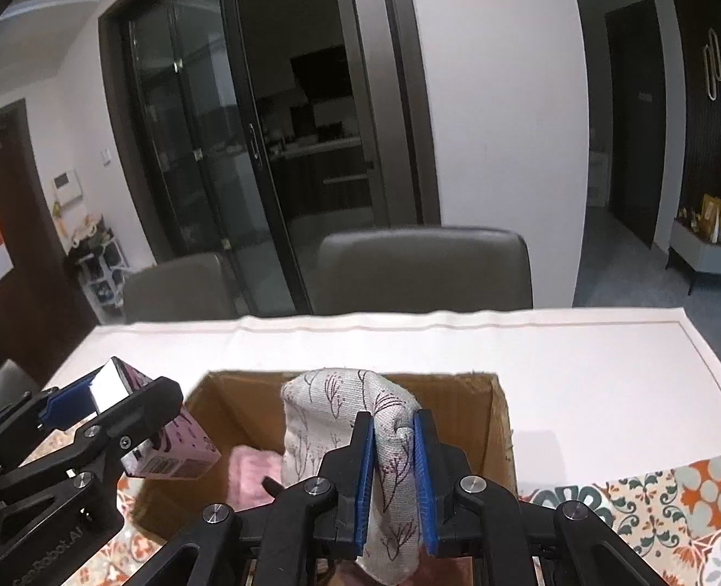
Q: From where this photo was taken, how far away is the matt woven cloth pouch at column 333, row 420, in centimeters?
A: 12.3 centimeters
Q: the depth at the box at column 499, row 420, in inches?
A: 6.8 inches
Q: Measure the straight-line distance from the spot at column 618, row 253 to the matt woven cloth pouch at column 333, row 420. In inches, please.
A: 103.5 inches
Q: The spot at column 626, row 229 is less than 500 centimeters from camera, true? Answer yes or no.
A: yes
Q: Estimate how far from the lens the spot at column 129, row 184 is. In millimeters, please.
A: 1447 millimeters
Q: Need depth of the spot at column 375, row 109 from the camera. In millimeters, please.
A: 1273 millimeters
